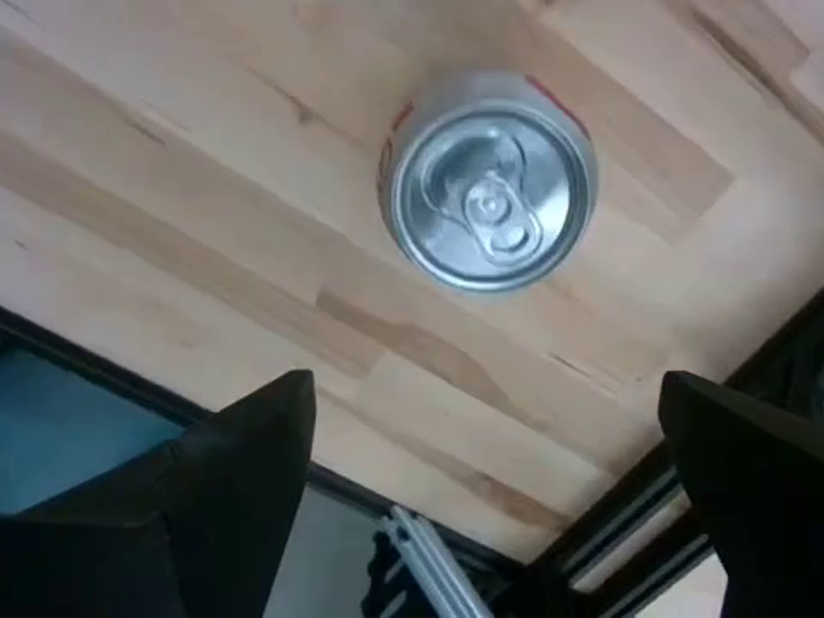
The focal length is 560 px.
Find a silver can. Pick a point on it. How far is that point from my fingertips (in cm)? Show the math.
Where the fingertips would meet: pixel (503, 399), depth ≈ 10.9 cm
Silver can: pixel (488, 181), depth ≈ 14.9 cm
Ahead = object depth - fingertip depth = 14.9 - 10.9 = 4.0 cm
Right of the fingertips ≈ 0.0 cm
Down from the fingertips ≈ -5.1 cm
Total distance = √(ahead² + right² + down²) = √(4.0² + 0.0² + (-5.1)²) = 6.5 cm
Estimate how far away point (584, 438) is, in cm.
33.9
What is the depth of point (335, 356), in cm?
31.6
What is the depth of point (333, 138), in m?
0.262
